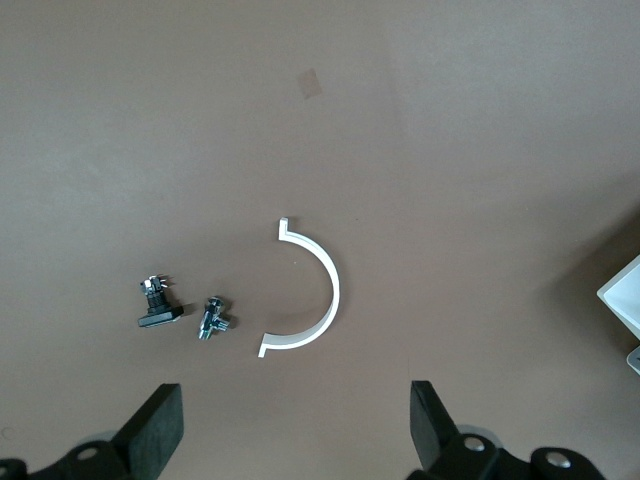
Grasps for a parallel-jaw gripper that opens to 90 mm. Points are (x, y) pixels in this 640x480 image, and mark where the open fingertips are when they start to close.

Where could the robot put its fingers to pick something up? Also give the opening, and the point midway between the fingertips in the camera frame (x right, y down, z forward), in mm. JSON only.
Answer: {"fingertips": [[324, 297], [346, 301]], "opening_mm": 30, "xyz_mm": [17, 74, 521]}

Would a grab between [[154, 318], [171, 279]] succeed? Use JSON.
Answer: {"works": false, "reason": "finger_hits_object"}

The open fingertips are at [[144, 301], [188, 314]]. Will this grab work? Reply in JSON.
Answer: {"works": true}

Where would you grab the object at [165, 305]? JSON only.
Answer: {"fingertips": [[130, 311], [194, 308]]}

